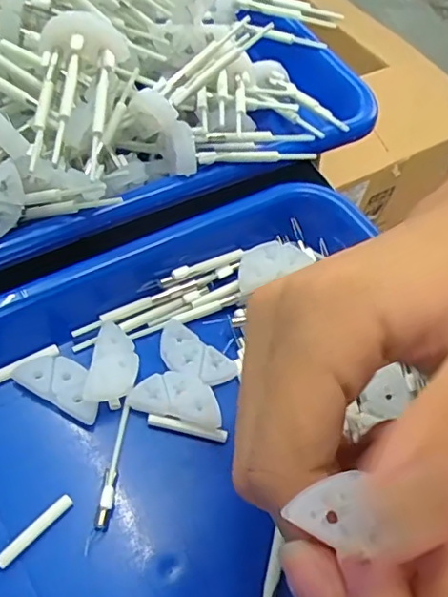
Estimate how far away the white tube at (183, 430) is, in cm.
23.6
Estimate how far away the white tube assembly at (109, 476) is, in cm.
22.3
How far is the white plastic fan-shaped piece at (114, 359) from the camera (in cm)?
23.9
